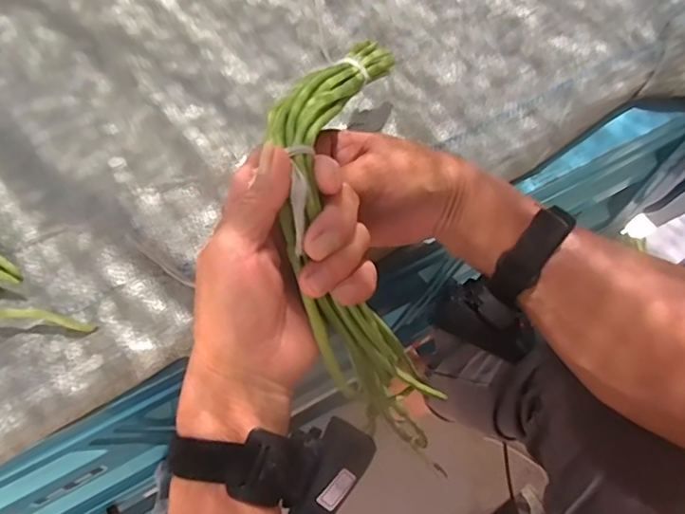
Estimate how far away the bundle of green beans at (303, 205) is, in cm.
35.7
